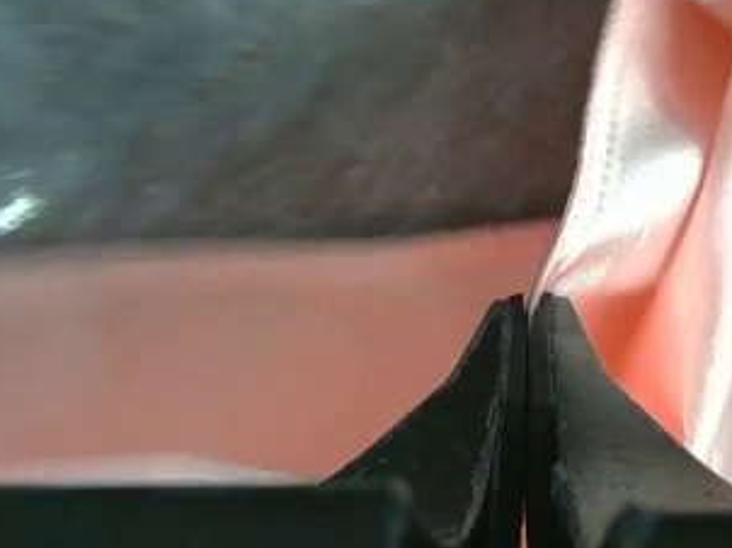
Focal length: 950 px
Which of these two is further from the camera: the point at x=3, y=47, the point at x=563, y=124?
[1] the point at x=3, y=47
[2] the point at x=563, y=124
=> 2
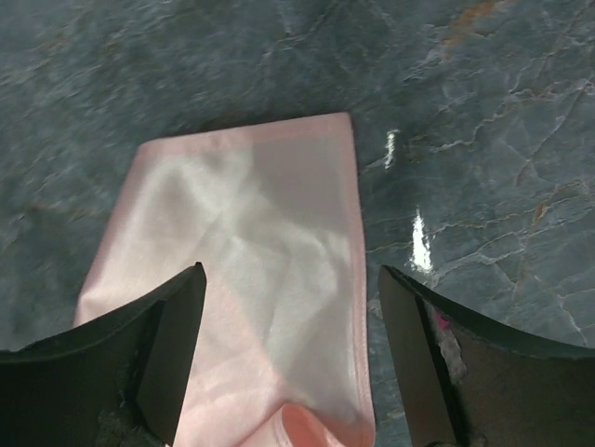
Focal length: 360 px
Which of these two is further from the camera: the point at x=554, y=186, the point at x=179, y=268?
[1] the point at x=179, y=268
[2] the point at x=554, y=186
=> 1
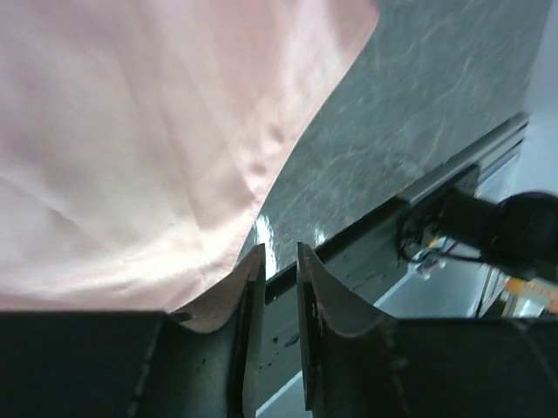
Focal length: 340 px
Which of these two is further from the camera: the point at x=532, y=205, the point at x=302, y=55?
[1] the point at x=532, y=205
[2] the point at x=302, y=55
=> 1
